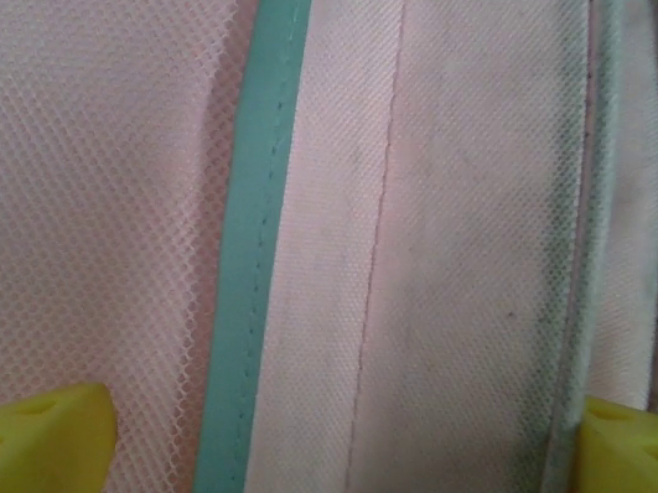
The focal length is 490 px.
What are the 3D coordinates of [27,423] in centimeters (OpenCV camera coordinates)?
(-4.7, 2.7, 7.4)

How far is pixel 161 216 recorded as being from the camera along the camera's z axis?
93 millimetres

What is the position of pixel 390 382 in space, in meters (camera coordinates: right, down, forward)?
(0.012, 0.025, 0.093)

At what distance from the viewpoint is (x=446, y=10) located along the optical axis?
0.298 ft

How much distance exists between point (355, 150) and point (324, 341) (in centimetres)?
3.7

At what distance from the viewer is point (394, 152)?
0.301 feet

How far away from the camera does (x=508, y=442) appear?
0.282ft

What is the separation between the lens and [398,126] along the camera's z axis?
0.299ft

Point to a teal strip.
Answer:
[255, 243]

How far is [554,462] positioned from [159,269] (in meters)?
0.078

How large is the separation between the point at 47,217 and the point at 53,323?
2.0 centimetres

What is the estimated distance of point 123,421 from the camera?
90 mm

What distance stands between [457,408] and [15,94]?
103 millimetres

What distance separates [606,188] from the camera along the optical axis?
83 mm

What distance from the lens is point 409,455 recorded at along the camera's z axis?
0.091m
